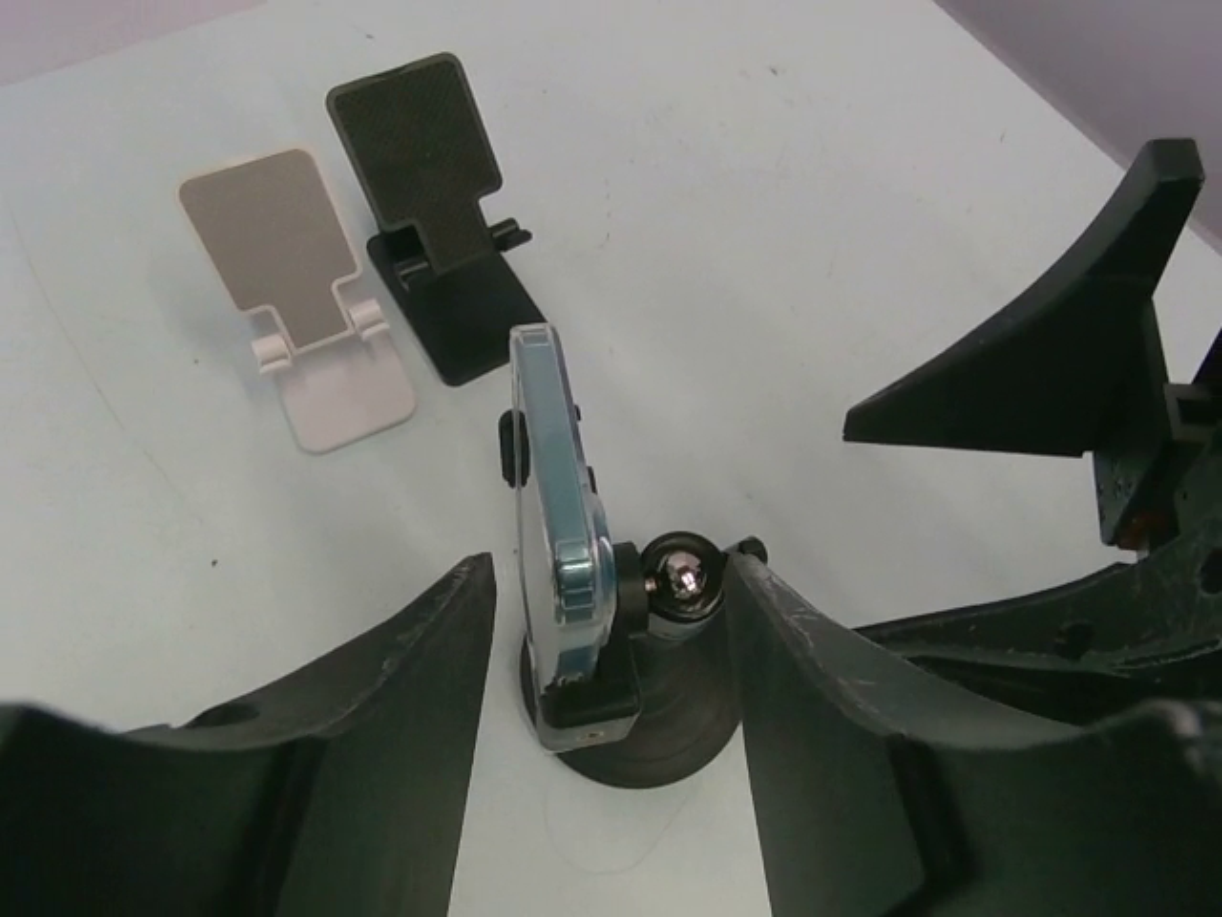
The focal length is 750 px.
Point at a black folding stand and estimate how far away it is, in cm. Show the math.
Position in the image: (440, 211)
Edges: (381, 73), (497, 366)
Span in pixels = √((497 − 381)² + (366 − 73)²) = 315 px
True span ≈ 15.6 cm
Distance = focal length × true span / span in pixels = 750 × 15.6 / 315 = 37.1 cm
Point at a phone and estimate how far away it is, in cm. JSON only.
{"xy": [550, 516], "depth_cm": 14.4}
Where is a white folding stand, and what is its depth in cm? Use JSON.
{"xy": [306, 287], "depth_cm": 36.5}
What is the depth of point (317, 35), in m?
0.523
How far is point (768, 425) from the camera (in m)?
0.431
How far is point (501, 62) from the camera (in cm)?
52.8
